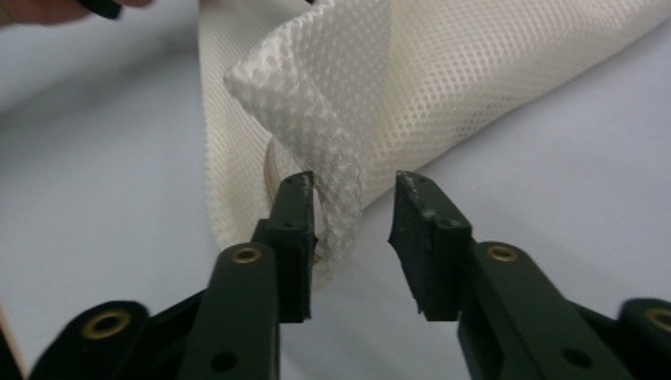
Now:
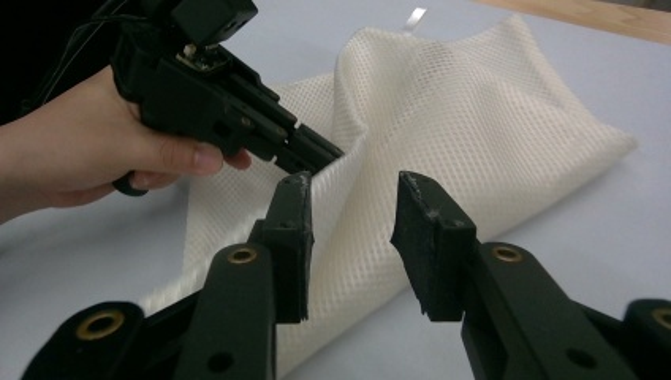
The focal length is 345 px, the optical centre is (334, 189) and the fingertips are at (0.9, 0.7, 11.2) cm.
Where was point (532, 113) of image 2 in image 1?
out of view
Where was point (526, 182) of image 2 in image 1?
[593, 21]
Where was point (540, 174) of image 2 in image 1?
[610, 11]
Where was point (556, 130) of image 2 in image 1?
out of view
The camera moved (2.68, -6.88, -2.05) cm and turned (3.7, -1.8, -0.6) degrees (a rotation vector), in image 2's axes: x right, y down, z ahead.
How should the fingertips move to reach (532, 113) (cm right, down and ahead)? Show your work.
Match in image 1: out of view, so can't triangulate
Depth by eye: about 24.0 cm
Right of the camera: about 13.9 cm
Down from the camera: about -5.4 cm
Offset = (right, down, depth) - fingertips = (13.9, -5.4, 24.0) - (0.9, 0.7, 11.2) = (13.0, -6.1, 12.8) cm
If I closed now, would that point be between the fingertips? no
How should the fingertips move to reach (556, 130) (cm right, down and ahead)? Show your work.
Match in image 1: out of view, so can't triangulate
Depth by eye: about 22.9 cm
Right of the camera = (x - centre x) * depth / focal length = (556 - 334) * 22.9 / 345 = 14.7 cm
Down from the camera = (y - centre y) * depth / focal length = (130 - 189) * 22.9 / 345 = -3.9 cm
Offset = (right, down, depth) - fingertips = (14.7, -3.9, 22.9) - (0.9, 0.7, 11.2) = (13.8, -4.6, 11.7) cm
If I closed now, would that point be between the fingertips? no
